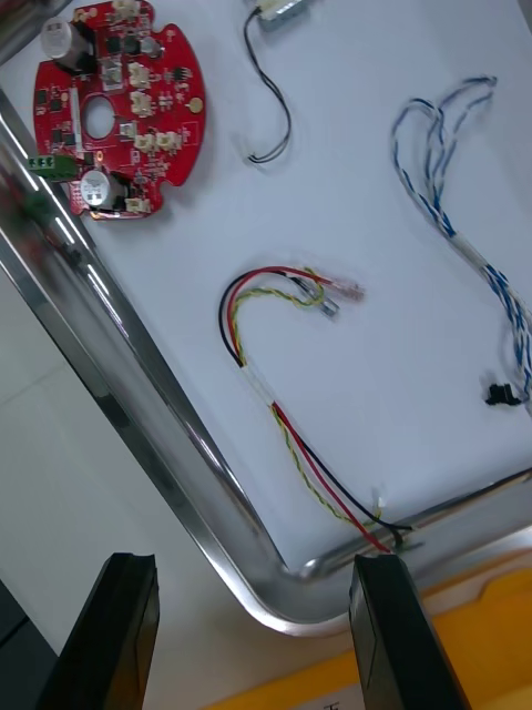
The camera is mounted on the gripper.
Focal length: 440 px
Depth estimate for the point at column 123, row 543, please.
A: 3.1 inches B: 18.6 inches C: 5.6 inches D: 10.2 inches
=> D: 10.2 inches
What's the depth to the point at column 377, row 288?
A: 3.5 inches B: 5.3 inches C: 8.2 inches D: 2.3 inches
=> C: 8.2 inches
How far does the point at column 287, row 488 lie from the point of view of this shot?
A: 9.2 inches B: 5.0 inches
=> A: 9.2 inches
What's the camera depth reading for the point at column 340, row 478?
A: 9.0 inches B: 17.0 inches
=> A: 9.0 inches
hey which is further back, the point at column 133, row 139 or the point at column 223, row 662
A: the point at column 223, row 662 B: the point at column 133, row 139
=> A: the point at column 223, row 662
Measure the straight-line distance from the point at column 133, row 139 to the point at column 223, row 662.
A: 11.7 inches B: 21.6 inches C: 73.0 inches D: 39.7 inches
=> A: 11.7 inches
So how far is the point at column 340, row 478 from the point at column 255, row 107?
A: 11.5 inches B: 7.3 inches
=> B: 7.3 inches
